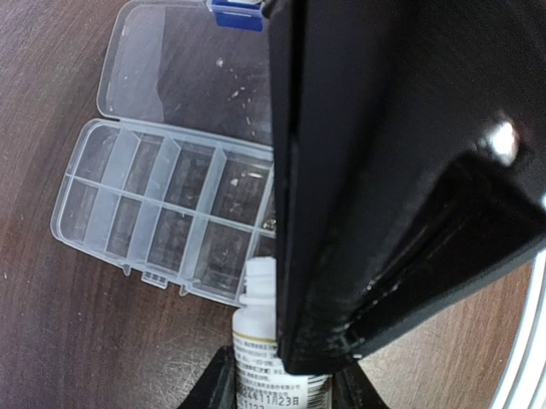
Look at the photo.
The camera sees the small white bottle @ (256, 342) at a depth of 0.075m.
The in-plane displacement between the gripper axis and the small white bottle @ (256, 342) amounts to 0.008m left and 0.023m up.
